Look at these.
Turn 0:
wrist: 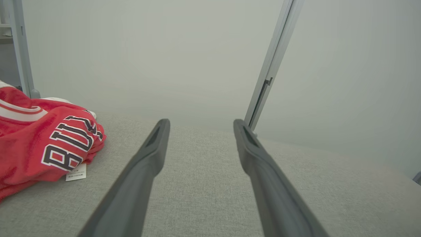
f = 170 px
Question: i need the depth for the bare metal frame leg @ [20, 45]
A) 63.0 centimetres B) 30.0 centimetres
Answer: A) 63.0 centimetres

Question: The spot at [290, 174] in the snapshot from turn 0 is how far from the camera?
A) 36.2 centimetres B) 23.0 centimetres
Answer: A) 36.2 centimetres

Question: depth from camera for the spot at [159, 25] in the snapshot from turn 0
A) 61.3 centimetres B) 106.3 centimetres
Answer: A) 61.3 centimetres

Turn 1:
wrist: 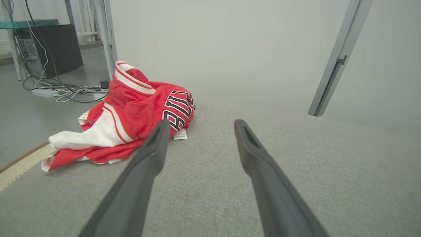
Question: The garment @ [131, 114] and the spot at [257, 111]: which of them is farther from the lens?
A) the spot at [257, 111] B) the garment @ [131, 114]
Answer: A) the spot at [257, 111]

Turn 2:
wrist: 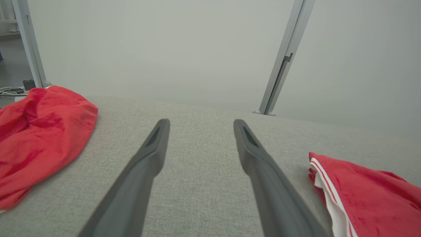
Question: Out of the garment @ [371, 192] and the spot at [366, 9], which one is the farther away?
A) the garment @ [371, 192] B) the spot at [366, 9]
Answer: B) the spot at [366, 9]

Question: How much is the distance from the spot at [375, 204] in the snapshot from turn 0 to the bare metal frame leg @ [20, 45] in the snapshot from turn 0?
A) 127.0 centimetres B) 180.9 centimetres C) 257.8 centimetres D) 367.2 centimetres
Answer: A) 127.0 centimetres

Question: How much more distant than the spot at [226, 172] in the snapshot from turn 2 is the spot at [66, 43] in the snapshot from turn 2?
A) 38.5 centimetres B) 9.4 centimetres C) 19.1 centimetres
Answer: A) 38.5 centimetres

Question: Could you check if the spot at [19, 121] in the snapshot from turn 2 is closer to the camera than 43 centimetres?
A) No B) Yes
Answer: B) Yes

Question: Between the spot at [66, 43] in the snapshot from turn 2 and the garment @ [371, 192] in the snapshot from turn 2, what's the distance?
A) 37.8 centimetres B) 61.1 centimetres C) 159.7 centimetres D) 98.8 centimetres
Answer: D) 98.8 centimetres

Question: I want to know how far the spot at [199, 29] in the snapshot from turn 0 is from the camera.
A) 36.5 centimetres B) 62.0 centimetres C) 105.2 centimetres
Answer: B) 62.0 centimetres

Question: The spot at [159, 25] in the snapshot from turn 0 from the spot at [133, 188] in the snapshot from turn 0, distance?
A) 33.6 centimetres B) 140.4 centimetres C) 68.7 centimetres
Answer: C) 68.7 centimetres

